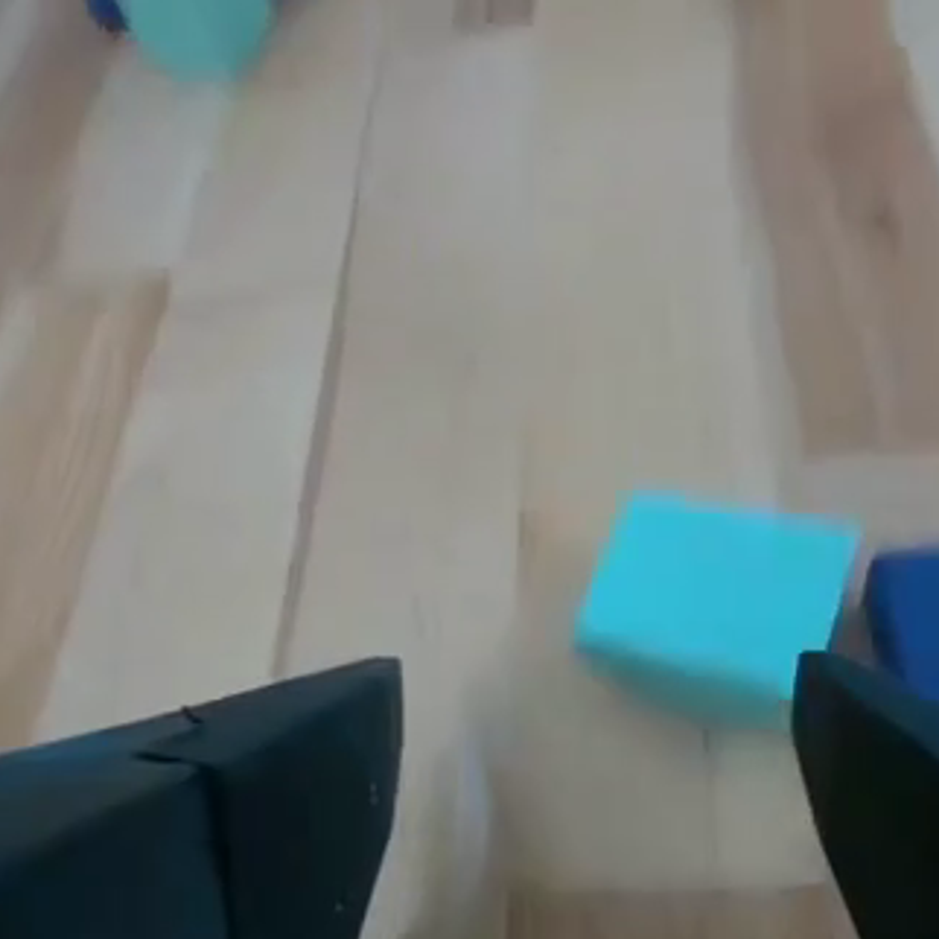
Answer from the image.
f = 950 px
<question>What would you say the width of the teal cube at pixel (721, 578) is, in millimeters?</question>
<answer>34 millimeters</answer>
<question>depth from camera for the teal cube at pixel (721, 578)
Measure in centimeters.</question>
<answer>14.0 centimeters</answer>
